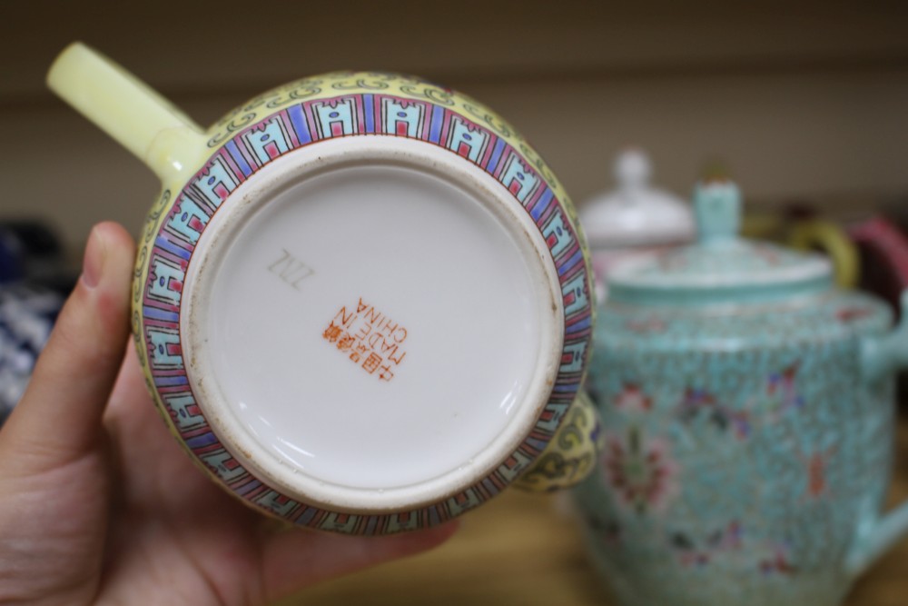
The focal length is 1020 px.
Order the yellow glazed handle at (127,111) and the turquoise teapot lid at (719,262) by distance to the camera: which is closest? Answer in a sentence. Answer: Between the yellow glazed handle at (127,111) and the turquoise teapot lid at (719,262), the lens is nearest to the yellow glazed handle.
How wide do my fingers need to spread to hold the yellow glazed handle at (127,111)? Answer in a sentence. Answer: A gripper closing on the yellow glazed handle at (127,111) needs an opening of about 1.5 centimeters.
